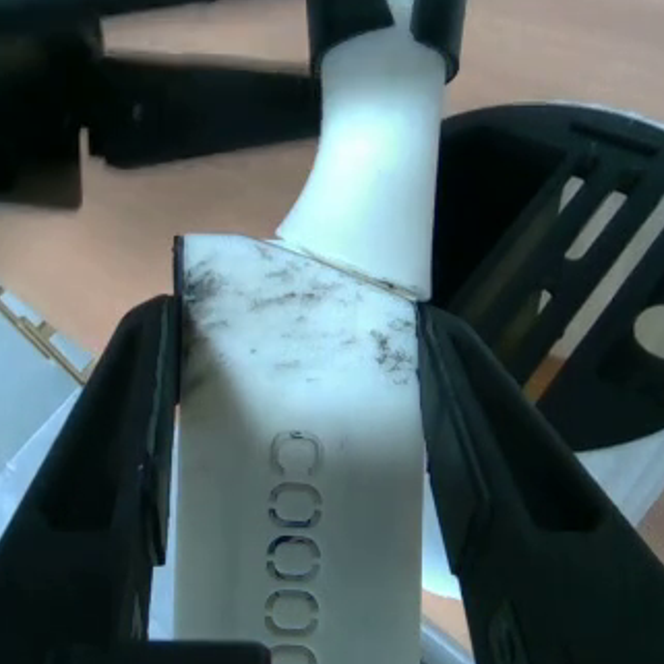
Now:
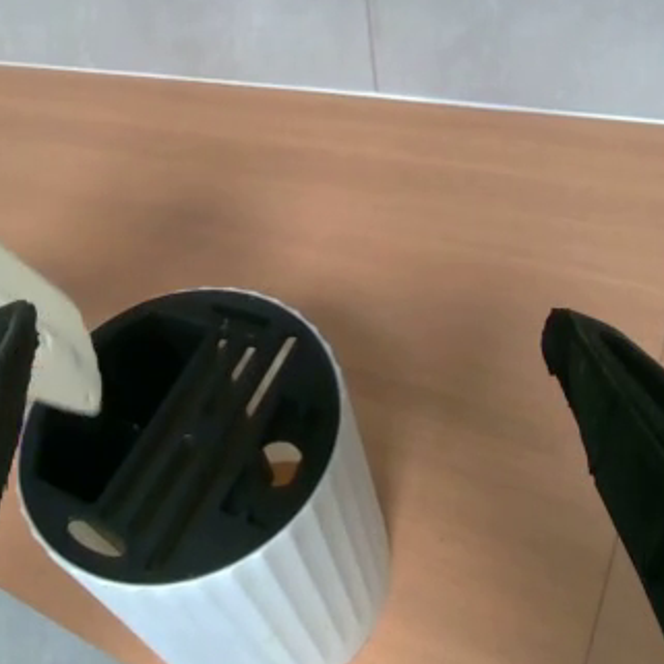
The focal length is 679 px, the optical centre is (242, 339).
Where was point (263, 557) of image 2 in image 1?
[651, 445]
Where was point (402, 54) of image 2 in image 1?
out of view
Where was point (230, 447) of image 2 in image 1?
[605, 302]
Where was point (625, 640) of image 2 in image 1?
out of view
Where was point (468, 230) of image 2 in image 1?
out of view
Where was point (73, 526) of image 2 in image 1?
hidden
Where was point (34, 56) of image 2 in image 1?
out of view
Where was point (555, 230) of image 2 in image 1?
out of view
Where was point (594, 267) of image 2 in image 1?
out of view
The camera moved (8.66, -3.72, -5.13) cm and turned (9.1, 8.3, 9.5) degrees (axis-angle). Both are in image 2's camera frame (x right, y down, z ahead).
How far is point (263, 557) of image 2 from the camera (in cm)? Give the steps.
Match in image 1: (651, 445)
Lens distortion: small
Corrected for the turn = (651, 445) rotated by (-9.1, -8.3, -9.5) degrees = (556, 487)
Shift in x = 556 - 263 = 293 px
Pixels from centre = 556 - 242 = 314 px
Depth = (focal length · move right - pixels from centre · move ahead) / shift = (679 · 8.66 - 314 · (-5.13)) / 293 = (5880.14 - (-1610.82)) / 293 = 7490.96 / 293 = 25.6 cm
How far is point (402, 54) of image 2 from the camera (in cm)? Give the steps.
Match in image 1: out of view, so can't triangulate
Depth ≈ 68.7 cm
